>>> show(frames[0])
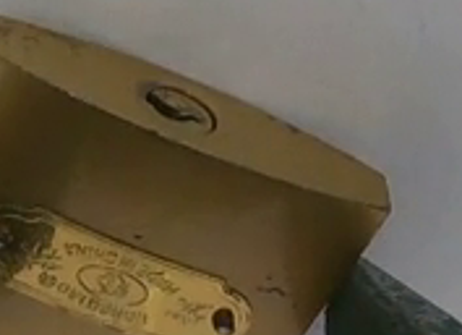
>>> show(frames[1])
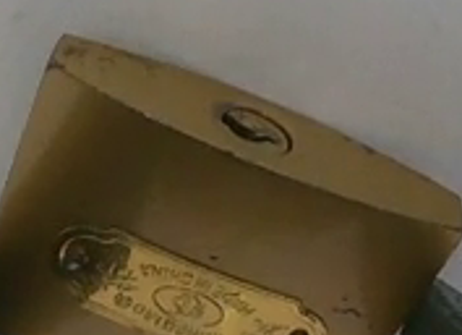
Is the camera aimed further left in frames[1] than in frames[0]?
yes

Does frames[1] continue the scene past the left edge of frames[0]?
yes

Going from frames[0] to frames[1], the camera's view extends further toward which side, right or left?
left

